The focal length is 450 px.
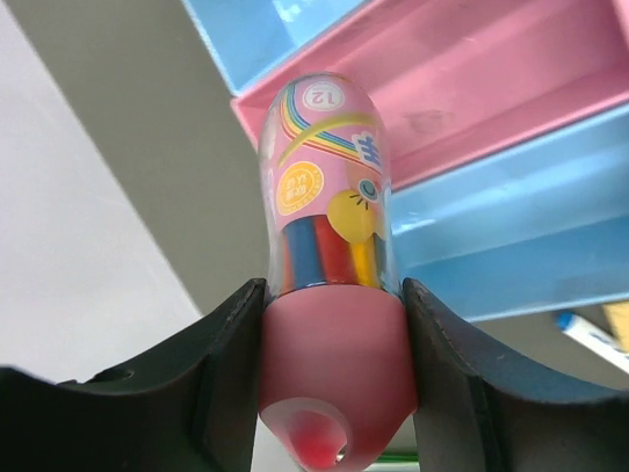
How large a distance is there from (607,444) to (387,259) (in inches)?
3.73

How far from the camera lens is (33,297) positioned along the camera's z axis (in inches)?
14.59

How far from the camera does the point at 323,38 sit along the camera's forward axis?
19.6cm

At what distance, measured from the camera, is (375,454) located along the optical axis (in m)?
0.108

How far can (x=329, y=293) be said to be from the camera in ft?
0.380

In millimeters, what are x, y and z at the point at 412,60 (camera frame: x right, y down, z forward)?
(53, -95, 244)

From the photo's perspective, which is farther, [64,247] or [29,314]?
[64,247]

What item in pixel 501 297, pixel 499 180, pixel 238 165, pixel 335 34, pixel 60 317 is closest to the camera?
pixel 335 34

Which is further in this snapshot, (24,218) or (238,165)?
(24,218)

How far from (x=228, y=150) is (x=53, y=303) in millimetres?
194

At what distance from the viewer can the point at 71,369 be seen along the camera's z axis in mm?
375

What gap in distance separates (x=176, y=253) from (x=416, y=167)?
29.0 cm

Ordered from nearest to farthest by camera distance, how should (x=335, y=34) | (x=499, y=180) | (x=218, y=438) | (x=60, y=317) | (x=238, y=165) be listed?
1. (x=218, y=438)
2. (x=335, y=34)
3. (x=499, y=180)
4. (x=238, y=165)
5. (x=60, y=317)

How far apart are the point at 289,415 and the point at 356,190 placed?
0.067 metres

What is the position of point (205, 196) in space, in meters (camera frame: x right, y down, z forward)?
(-0.091, -0.033, 0.386)

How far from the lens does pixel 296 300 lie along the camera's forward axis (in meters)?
0.117

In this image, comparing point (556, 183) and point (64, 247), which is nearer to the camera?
point (556, 183)

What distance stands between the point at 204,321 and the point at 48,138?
1.267 ft

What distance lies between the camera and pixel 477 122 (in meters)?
0.239

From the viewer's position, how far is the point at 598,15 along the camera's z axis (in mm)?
193

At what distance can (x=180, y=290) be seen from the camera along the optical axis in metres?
0.462

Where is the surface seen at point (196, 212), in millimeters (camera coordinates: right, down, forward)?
(-103, -20, 401)

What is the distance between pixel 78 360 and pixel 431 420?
362 mm
